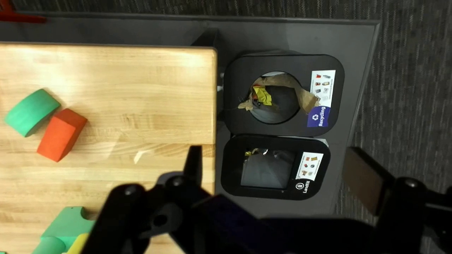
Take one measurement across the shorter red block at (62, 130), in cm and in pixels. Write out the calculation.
True span: about 8.2 cm
Edge pixels: (48, 157), (74, 111)
Span in pixels = sqrt((74 - 48)^2 + (157 - 111)^2) = 53 px
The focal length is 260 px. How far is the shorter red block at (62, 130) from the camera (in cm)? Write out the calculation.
Distance from the camera = focal length * true span / span in pixels = 260 * 8.2 / 53 = 40.2 cm
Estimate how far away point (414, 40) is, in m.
1.341
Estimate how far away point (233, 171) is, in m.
1.037
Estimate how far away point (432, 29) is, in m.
1.319
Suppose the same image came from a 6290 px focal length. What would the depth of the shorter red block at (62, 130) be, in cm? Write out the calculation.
Distance from the camera = focal length * true span / span in pixels = 6290 * 8.2 / 53 = 973.2 cm
